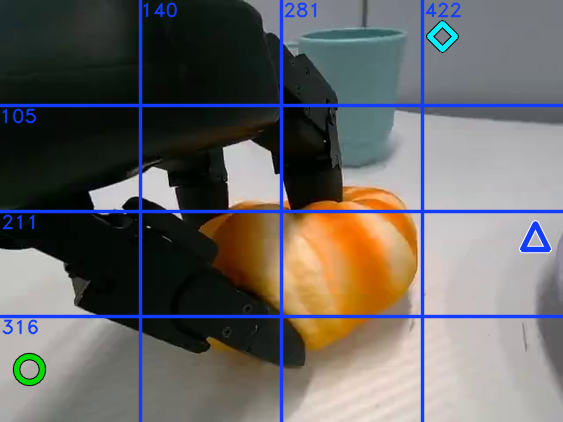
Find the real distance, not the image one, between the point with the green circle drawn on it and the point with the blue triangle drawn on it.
I get 0.246 metres.
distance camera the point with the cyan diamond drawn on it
The depth is 0.322 metres.
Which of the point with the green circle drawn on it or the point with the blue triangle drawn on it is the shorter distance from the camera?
The point with the green circle drawn on it.
